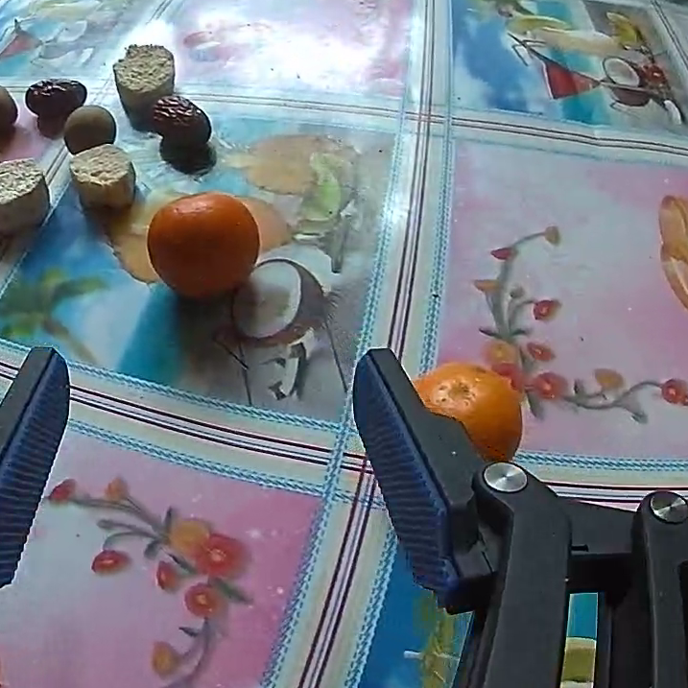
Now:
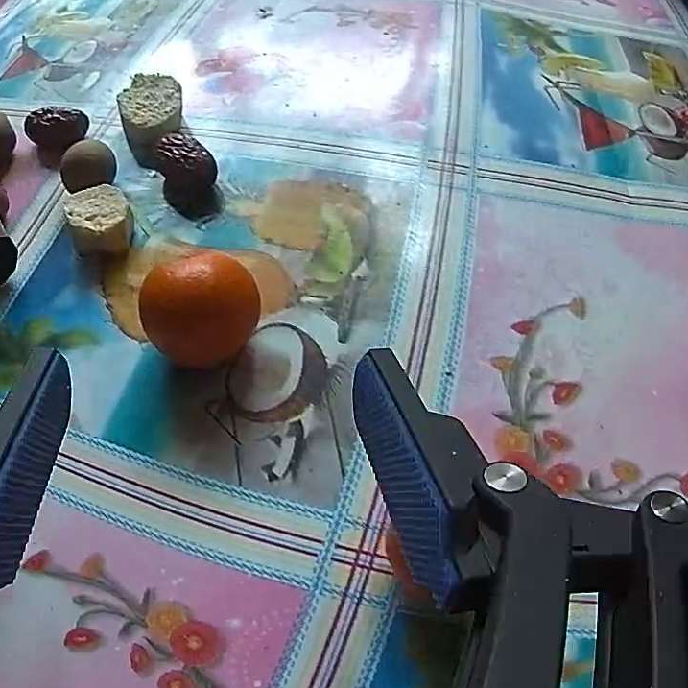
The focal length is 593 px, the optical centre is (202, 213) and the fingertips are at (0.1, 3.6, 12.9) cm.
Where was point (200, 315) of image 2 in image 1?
[204, 250]
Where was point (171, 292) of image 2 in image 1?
[177, 229]
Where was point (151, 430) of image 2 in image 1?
[163, 360]
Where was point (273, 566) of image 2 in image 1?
[287, 477]
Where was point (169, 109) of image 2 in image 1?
[162, 76]
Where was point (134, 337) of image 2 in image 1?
[142, 279]
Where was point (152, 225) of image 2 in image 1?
[152, 180]
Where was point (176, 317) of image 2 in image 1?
[182, 250]
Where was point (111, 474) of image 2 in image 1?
[129, 403]
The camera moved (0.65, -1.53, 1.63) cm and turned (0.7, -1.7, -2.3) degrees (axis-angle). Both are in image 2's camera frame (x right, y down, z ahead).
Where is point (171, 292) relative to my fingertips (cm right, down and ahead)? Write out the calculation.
In image 1: (177, 229)
Lens distortion: small
Without the rotation = (177, 229) rotated by (-0.7, 1.7, 2.3) degrees = (194, 236)
Shift in y = 236 - 292 = -56 px
Pixels from centre = 236 - 213 = 23 px
Depth = (focal length × move down - pixels from centre × move ahead) / shift = (593 × (-1.53) - 23 × 1.63) / (-56) = (-907.29 - 37.49) / (-56) = -944.78 / (-56) = 16.9 cm
Right of the camera = (x - centre x) × depth / focal length = (171 - 202) × 16.9 / 593 = -0.9 cm
Down from the camera = (y - centre y) × depth / focal length = (292 - 213) × 16.9 / 593 = 2.3 cm
Offset = (right, down, depth) - fingertips = (-0.9, 2.3, 16.9) - (0.1, 3.6, 12.9) = (-1.0, -1.3, 4.0) cm
If I closed now, would that point be between the fingertips? no
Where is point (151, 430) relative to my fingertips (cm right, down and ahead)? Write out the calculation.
In image 1: (163, 360)
Lens distortion: too large to triangulate
Estimated depth ≈ 16.4 cm
Right of the camera ≈ -1.5 cm
Down from the camera ≈ 6.3 cm
Offset = (right, down, depth) - fingertips = (-1.5, 6.3, 16.4) - (0.1, 3.6, 12.9) = (-1.6, 2.7, 3.5) cm
If I closed now, would that point be between the fingertips? no
